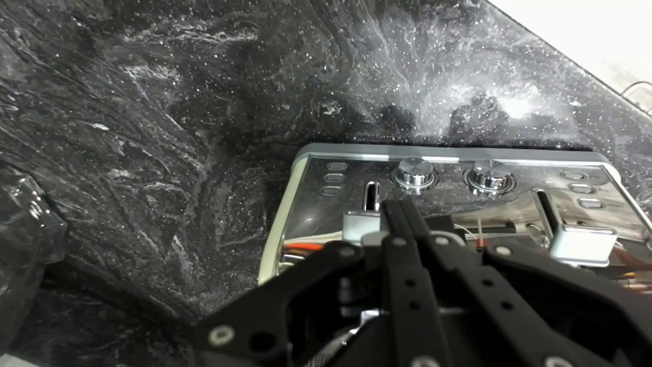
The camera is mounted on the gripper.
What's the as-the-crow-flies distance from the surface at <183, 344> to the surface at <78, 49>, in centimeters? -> 36.3 centimeters
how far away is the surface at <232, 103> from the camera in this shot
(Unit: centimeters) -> 34.6 centimeters
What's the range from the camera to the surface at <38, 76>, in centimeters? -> 36.4 centimeters
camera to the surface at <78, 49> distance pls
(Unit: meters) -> 0.341 meters
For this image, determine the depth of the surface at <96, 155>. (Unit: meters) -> 0.407 meters
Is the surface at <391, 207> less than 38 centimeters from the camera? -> yep
